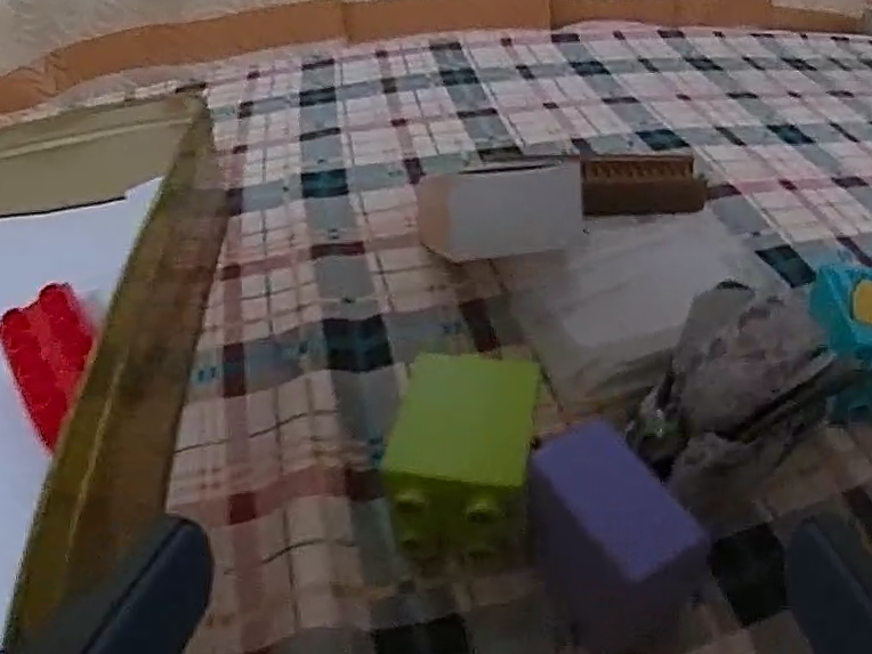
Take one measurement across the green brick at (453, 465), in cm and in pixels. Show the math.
Real span ≈ 5.0 cm
Endpoints: (440, 556), (470, 352)
Span in the image = sqrt((470 - 440)^2 + (556 - 352)^2) = 206 px
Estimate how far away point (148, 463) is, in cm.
16.4
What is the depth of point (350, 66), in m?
0.415
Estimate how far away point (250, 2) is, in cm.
40.6
